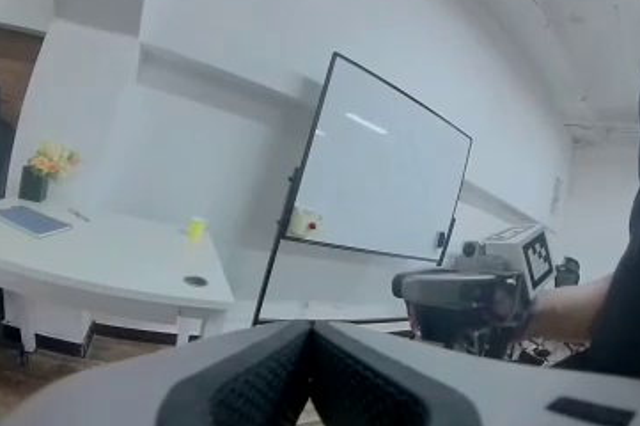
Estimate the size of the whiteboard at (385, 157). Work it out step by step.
Actual span ≈ 86.1 cm
Opposite edges: (363, 249), (402, 92)
Span in the image = √((402 − 363)² + (249 − 92)²) = 162 px
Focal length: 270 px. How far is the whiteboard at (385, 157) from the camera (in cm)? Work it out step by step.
Depth = focal length × actual span ÷ span in the image = 270 × 86.1 ÷ 162 = 143.5 cm
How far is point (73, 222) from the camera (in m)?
0.705
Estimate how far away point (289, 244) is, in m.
1.516
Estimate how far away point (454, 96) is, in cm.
175.9
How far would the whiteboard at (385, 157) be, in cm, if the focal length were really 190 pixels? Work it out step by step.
Depth = focal length × actual span ÷ span in the image = 190 × 86.1 ÷ 162 = 101.0 cm
